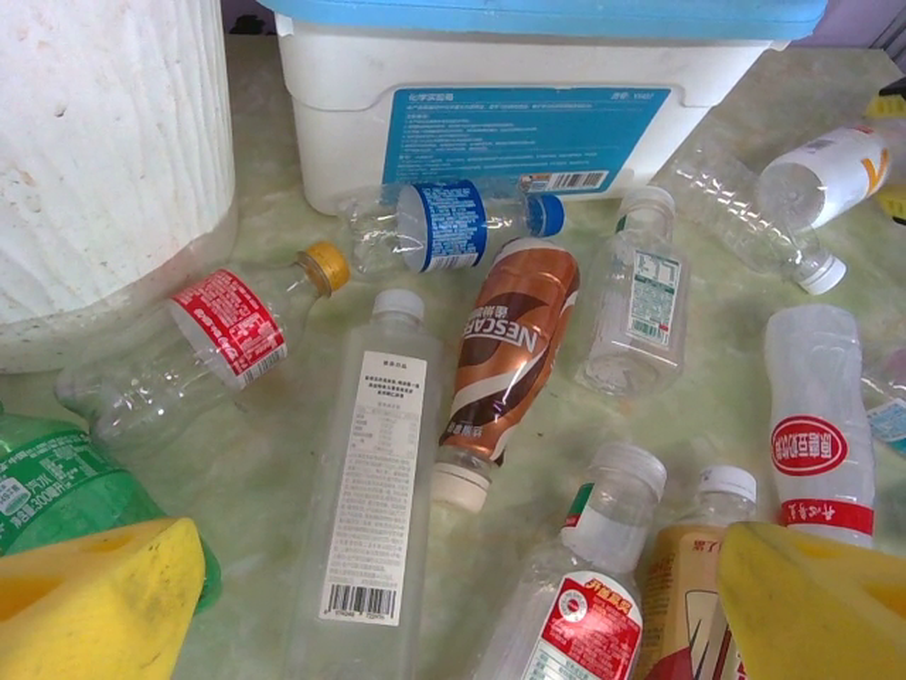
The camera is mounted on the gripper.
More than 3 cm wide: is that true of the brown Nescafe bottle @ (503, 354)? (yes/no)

yes

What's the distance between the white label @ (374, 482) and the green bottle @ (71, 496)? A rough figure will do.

12 cm

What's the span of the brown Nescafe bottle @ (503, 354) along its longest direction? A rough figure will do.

16 cm

